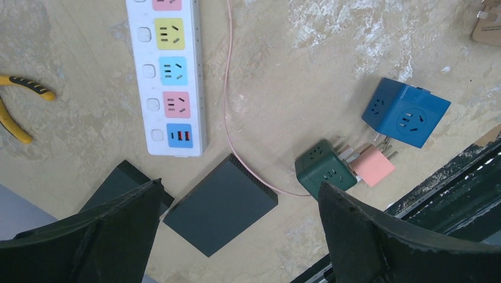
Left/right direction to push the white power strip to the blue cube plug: right.
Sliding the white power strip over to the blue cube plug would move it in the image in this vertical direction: down.
